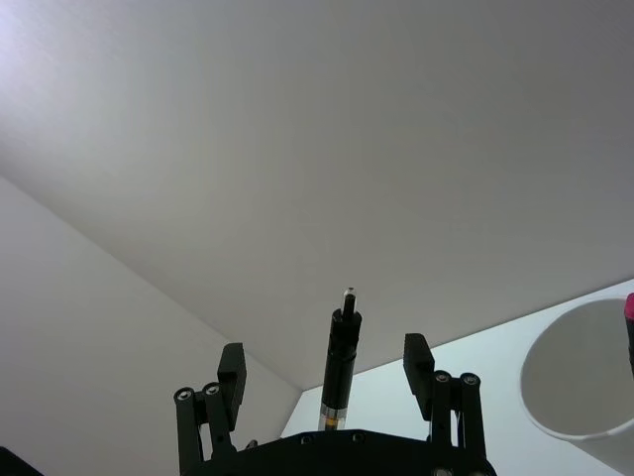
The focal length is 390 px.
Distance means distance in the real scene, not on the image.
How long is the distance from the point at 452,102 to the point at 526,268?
203mm

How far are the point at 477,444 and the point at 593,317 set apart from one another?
0.555ft

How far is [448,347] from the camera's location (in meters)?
0.550

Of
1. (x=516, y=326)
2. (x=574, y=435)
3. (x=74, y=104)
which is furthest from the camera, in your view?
(x=74, y=104)

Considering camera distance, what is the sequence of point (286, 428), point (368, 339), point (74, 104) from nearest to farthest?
1. point (74, 104)
2. point (368, 339)
3. point (286, 428)

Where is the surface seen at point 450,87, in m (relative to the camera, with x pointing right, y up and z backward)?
(0.111, 0.124, -0.319)

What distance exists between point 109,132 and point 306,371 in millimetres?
613

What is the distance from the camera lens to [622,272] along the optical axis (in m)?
0.368

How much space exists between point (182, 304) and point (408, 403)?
576mm

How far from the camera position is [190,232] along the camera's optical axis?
0.661 m

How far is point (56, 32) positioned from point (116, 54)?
9.1 cm

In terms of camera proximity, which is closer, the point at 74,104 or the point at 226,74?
the point at 226,74

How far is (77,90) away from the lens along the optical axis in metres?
0.533

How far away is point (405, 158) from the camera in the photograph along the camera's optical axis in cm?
38.4

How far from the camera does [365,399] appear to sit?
0.661 m

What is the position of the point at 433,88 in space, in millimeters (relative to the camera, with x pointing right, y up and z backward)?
(100, 126, -326)

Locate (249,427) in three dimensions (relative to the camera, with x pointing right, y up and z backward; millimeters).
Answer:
(-145, -419, -858)

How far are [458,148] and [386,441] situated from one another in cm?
30.0

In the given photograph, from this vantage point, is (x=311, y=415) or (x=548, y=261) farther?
(x=311, y=415)

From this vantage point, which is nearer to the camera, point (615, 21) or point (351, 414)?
point (615, 21)

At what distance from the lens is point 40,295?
0.799m

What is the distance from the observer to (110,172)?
638mm

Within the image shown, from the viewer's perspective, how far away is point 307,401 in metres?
0.863
